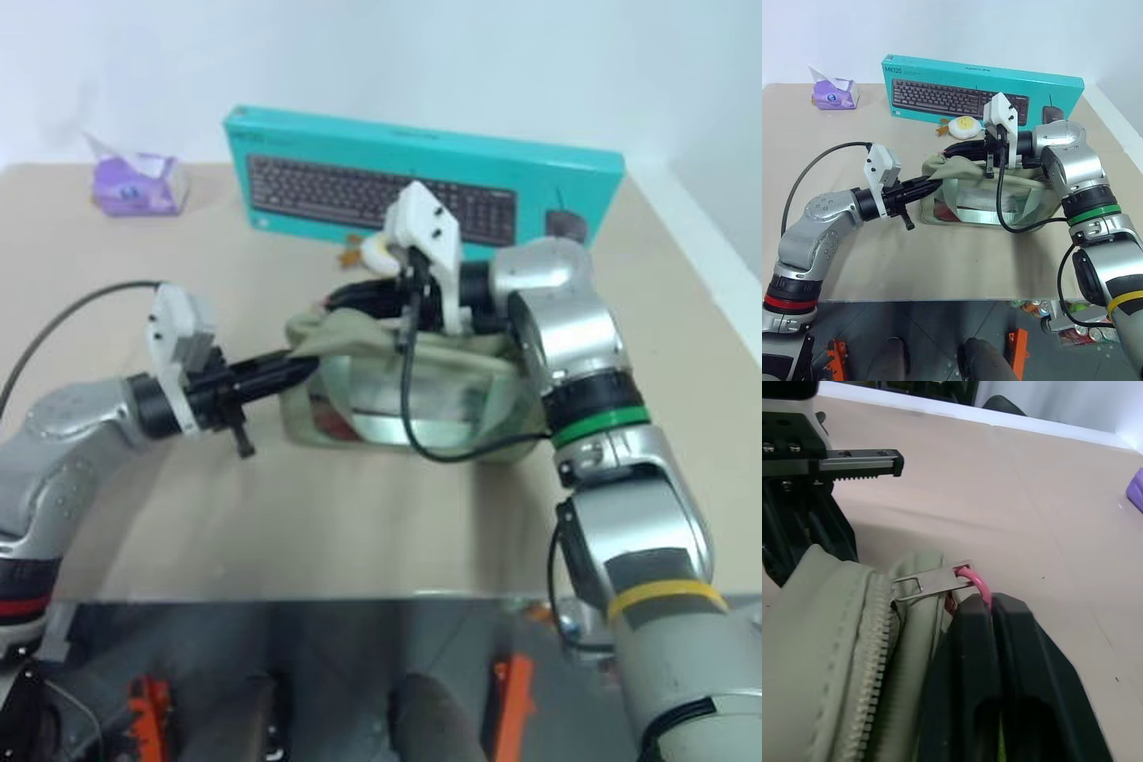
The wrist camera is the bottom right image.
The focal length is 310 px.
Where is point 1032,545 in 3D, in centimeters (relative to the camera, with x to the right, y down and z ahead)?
(10.0, -3.3, 39.3)

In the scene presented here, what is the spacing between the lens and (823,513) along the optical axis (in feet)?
0.471

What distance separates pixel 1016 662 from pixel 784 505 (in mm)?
111

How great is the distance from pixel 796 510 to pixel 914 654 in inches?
3.51

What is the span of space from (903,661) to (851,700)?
2.2 centimetres

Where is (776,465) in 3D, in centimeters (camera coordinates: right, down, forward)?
(-7.5, -4.5, 13.2)

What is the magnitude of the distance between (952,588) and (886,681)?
3.8cm

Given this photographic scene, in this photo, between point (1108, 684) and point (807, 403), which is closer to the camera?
point (807, 403)

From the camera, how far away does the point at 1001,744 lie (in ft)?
0.209

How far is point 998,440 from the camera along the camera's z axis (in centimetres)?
62.4

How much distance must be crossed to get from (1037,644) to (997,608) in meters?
0.017

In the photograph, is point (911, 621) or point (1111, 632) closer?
point (911, 621)

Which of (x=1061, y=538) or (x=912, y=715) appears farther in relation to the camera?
(x=1061, y=538)

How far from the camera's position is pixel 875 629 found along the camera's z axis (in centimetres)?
7.2

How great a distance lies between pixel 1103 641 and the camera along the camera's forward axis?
30.6 cm

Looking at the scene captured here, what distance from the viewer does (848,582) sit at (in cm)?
8.1

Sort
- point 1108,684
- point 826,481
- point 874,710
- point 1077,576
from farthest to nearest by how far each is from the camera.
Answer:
point 1077,576
point 1108,684
point 826,481
point 874,710

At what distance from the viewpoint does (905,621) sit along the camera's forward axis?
9.4 centimetres

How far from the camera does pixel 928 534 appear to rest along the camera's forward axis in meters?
0.364

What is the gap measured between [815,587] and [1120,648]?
0.307 metres

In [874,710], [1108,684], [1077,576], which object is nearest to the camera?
[874,710]

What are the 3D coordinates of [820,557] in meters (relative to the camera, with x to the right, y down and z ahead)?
(-0.037, -0.004, 0.089)

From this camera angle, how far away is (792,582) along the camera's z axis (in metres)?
0.083
